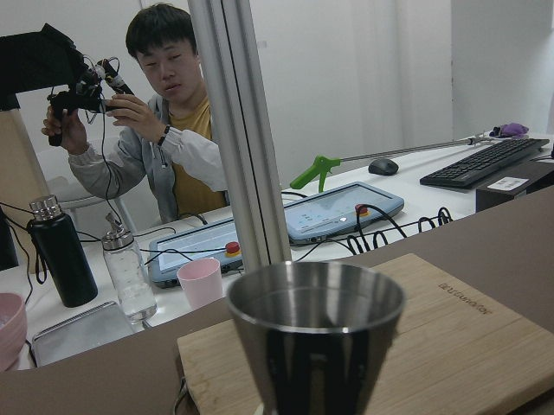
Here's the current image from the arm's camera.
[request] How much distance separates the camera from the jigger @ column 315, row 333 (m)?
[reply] 0.160 m.
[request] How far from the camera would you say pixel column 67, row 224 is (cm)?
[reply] 78.8 cm.
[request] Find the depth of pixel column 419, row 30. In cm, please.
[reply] 222.8 cm.
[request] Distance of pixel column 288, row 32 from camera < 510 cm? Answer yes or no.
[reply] Yes.
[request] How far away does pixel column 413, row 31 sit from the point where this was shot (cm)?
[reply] 227.0 cm.
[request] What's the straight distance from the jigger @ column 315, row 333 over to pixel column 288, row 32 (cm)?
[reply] 257.1 cm.
